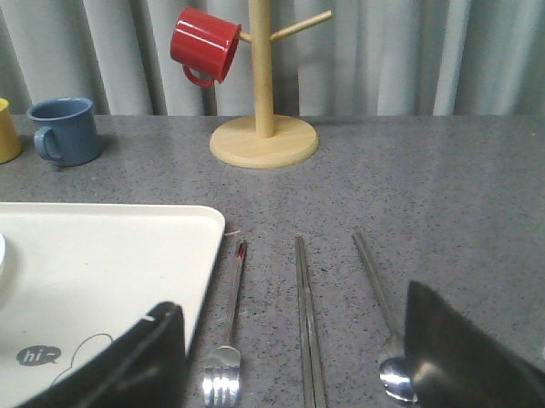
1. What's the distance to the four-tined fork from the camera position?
The estimated depth of the four-tined fork from the camera is 34.0 cm.
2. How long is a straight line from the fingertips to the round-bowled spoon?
Distance from the claw tips to the round-bowled spoon is estimated at 22.8 cm.
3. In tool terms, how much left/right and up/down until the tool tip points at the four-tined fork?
The lateral and vertical move bringing the gripper in line with the four-tined fork is 5.1 cm left and 14.0 cm down.
